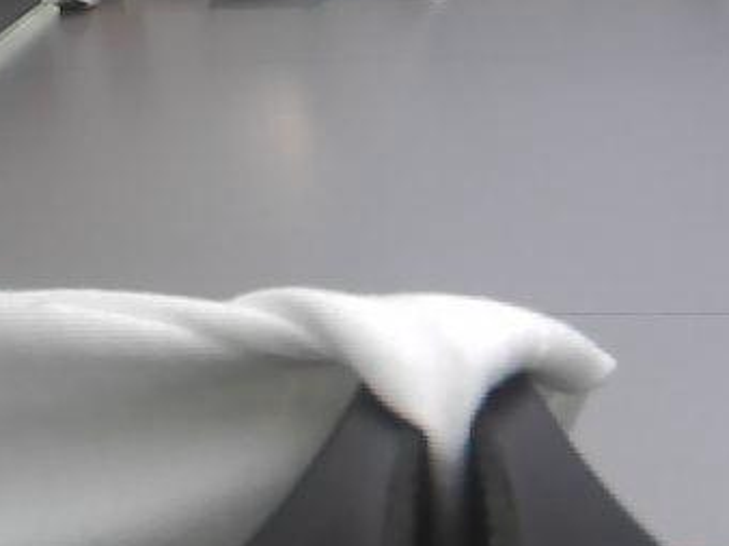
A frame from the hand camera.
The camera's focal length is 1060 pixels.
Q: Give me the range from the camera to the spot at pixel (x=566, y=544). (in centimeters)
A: 8.1 centimeters
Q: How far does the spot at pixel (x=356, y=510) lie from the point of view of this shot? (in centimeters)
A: 8.7 centimeters
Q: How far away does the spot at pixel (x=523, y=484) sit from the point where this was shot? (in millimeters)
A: 89 millimeters
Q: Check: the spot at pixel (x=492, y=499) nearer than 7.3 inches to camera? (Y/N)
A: Y
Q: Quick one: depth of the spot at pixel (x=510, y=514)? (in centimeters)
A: 8.6 centimeters
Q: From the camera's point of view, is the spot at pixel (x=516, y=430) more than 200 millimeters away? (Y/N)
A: N
